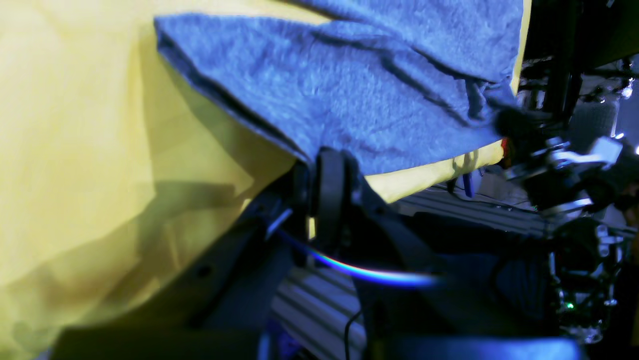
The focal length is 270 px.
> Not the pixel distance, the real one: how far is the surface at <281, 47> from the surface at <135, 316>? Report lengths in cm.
13.3 centimeters
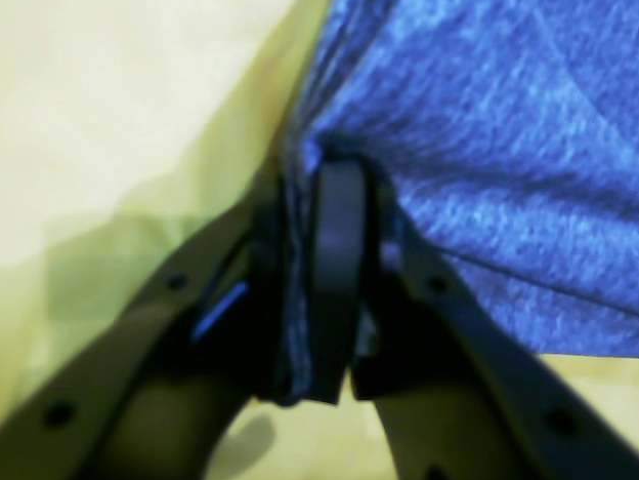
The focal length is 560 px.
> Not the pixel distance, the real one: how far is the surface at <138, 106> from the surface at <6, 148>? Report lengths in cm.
2.3 centimeters
